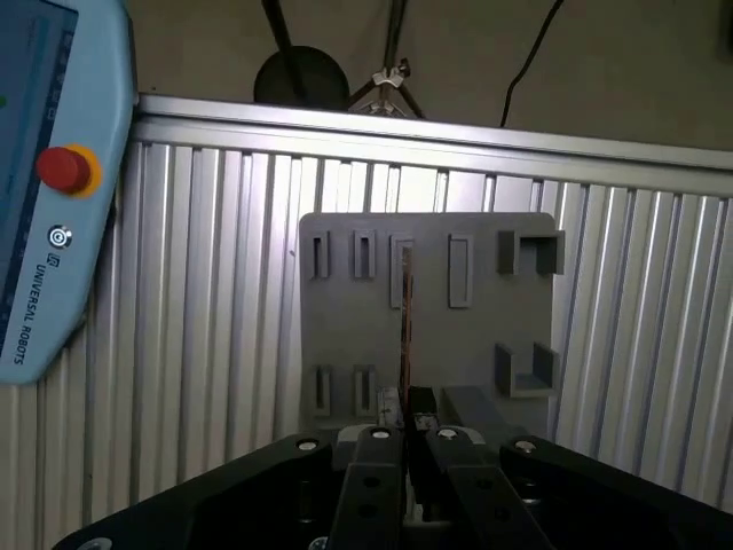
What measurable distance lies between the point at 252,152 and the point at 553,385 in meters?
0.29

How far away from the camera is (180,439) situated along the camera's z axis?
38.4cm

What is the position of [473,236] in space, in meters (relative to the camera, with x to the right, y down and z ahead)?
(0.085, -0.035, 0.362)

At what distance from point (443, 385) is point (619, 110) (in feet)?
3.70

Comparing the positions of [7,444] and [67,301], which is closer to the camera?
[67,301]

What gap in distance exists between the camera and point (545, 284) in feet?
1.22

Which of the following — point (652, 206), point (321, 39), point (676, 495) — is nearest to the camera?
point (676, 495)

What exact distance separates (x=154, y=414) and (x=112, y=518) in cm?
33.2

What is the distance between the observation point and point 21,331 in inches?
13.13

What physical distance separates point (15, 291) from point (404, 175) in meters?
0.31

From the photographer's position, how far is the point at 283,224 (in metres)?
0.37

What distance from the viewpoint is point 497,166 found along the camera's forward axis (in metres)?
0.37

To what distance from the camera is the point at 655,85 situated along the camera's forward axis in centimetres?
117.0

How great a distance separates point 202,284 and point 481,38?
1069mm

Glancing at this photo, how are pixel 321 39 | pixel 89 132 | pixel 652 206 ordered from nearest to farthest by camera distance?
pixel 89 132 → pixel 652 206 → pixel 321 39

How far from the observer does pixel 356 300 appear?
0.37 meters

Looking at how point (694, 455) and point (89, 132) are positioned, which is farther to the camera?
point (694, 455)

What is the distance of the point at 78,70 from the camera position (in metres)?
0.31

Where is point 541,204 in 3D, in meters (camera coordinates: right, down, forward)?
(0.143, -0.062, 0.371)

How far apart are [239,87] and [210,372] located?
99.1 cm

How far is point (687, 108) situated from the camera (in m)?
1.18

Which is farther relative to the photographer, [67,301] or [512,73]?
[512,73]

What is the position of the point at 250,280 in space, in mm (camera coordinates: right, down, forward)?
(-96, 0, 370)
